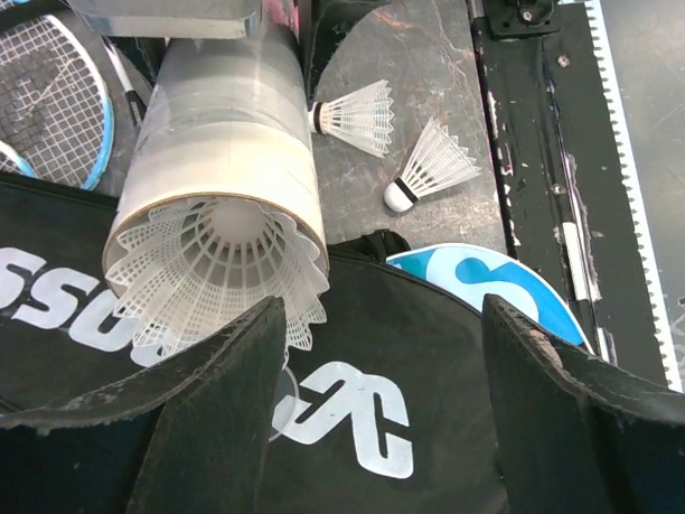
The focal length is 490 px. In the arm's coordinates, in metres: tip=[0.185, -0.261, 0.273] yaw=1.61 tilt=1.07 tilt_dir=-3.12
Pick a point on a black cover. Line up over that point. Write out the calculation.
Black cover: pixel (399, 337)
Spot straight below the gripper: (378, 327)
Gap right in the picture ≈ 0.017 m
Gap up in the picture ≈ -0.008 m
Picture right, in the arm's axes = (cos(yaw), sin(yaw)) = (cos(1.61), sin(1.61)) = (-0.039, 0.999)
Picture up, in the arm's axes = (-sin(yaw), cos(yaw)) = (-0.999, -0.039)
Move = gap right × picture right + gap up × picture up = 0.017 × (-0.039, 0.999) + (-0.008) × (-0.999, -0.039) = (0.007, 0.017) m
Goal = tip + move = (0.185, -0.261) + (0.007, 0.017) = (0.192, -0.244) m
Distance to move = √(0.007² + 0.017²) = 0.018 m
Already lined up (within 0.02 m)? 0.018 < 0.02, so yes
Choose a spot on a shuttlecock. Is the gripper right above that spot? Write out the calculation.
Shuttlecock: pixel (441, 167)
Spot straight below the gripper: (378, 327)
Gap right in the picture ≈ 0.052 m
Gap up in the picture ≈ 0.128 m
Picture right, in the arm's axes = (cos(yaw), sin(yaw)) = (cos(1.61), sin(1.61)) = (-0.039, 0.999)
Picture up, in the arm's axes = (-sin(yaw), cos(yaw)) = (-0.999, -0.039)
Move = gap right × picture right + gap up × picture up = 0.052 × (-0.039, 0.999) + 0.128 × (-0.999, -0.039) = (-0.130, 0.047) m
Goal = tip + move = (0.185, -0.261) + (-0.130, 0.047) = (0.055, -0.214) m
Distance to move = √((-0.130)² + 0.047²) = 0.138 m
Lined up (within 0.02 m)? 0.138 ≥ 0.02, so no
